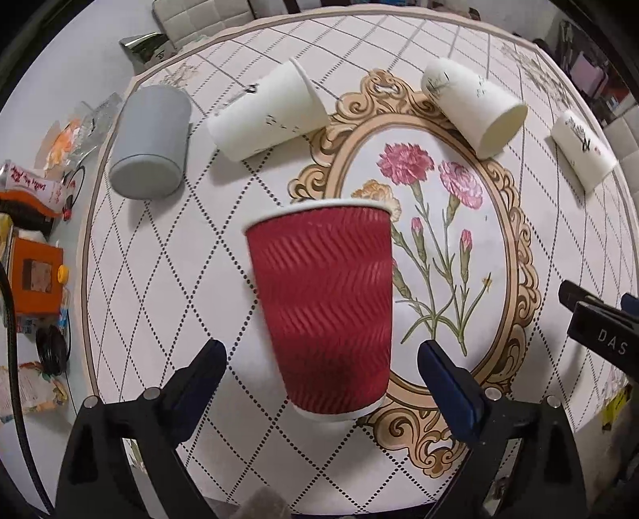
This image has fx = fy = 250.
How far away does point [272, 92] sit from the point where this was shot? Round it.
about 15 cm

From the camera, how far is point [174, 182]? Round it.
about 20 cm

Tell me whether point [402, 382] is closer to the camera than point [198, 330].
yes

